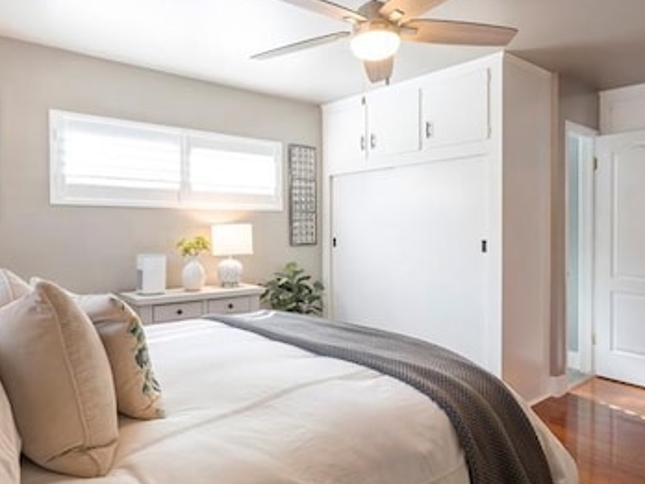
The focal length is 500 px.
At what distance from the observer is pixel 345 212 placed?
185 inches

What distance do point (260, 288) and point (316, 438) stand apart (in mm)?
2800

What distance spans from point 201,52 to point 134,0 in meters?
0.78

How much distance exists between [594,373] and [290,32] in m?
3.79

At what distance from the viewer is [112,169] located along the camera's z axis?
3557 millimetres

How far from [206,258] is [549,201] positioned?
2710 millimetres

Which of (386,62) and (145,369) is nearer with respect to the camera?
(145,369)

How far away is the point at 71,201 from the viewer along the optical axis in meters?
3.37

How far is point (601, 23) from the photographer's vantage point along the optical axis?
293 centimetres

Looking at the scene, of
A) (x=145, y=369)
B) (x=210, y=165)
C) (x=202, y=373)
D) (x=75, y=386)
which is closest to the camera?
(x=75, y=386)

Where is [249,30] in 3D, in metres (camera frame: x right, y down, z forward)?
(-0.44, -1.26, 2.96)

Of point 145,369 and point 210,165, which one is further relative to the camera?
point 210,165

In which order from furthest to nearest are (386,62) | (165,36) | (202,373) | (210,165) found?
(210,165) > (165,36) > (386,62) > (202,373)

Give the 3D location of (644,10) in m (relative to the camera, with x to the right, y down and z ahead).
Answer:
(1.75, -1.27, 2.76)

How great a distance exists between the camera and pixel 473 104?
358cm

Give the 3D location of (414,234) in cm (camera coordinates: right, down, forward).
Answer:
(74, -6, 411)

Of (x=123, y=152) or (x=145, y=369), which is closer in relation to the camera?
(x=145, y=369)

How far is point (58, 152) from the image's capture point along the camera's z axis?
10.8 feet

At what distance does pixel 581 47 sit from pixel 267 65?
2.11 metres

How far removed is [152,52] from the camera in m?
3.37

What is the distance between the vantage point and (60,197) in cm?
333

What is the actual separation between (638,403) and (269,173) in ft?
11.2

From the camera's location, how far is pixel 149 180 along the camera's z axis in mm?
3740
